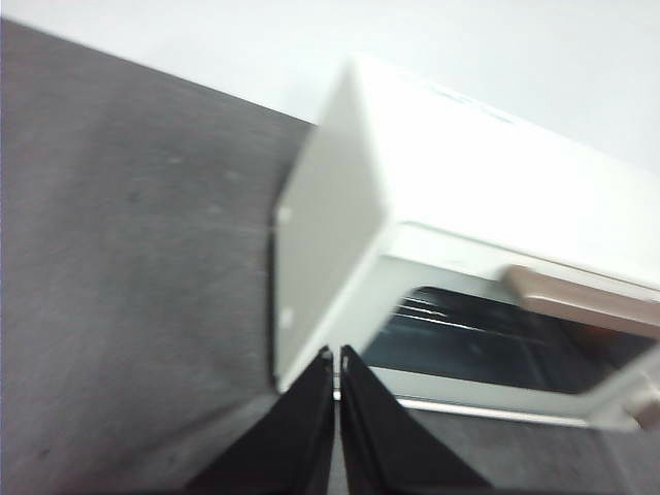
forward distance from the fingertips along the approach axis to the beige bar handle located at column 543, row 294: 12 centimeters.
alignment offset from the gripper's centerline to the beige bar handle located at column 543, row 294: 11 centimeters right / 4 centimeters down.
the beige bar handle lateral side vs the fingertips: Right.
